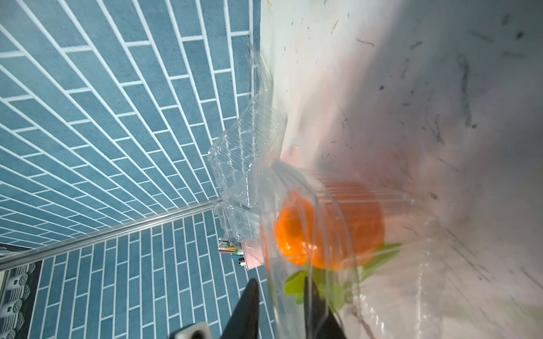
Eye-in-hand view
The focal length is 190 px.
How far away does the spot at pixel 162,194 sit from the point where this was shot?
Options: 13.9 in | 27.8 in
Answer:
27.8 in
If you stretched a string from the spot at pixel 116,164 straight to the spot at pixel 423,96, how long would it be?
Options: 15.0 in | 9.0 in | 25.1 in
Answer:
25.1 in
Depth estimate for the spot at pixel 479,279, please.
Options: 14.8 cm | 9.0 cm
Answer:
9.0 cm
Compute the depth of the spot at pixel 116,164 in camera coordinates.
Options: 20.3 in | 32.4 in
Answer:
20.3 in
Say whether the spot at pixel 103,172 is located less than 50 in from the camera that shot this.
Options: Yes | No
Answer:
Yes
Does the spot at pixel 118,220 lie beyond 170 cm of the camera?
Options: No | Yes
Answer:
No
